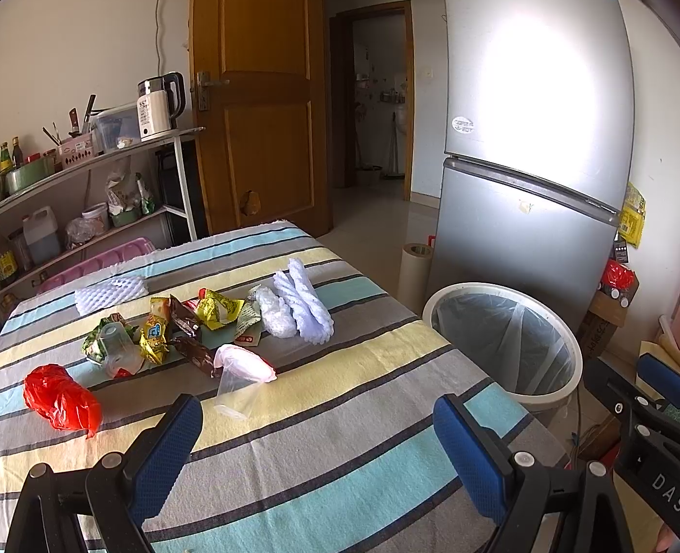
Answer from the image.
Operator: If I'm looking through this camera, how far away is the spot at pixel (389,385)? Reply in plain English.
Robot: In this image, the depth of the spot at pixel (389,385) is roughly 0.224 m.
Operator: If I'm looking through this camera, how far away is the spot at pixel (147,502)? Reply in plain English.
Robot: In this image, the depth of the spot at pixel (147,502) is roughly 0.050 m.
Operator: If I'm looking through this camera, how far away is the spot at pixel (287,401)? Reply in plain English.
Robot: In this image, the depth of the spot at pixel (287,401) is roughly 0.209 m.
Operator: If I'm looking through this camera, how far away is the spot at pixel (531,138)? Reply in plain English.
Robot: In this image, the depth of the spot at pixel (531,138) is roughly 0.532 m.
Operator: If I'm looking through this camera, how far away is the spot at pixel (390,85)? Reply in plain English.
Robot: In this image, the depth of the spot at pixel (390,85) is roughly 3.198 m.
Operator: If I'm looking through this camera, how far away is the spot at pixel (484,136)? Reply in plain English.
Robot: In this image, the depth of the spot at pixel (484,136) is roughly 0.610 m.
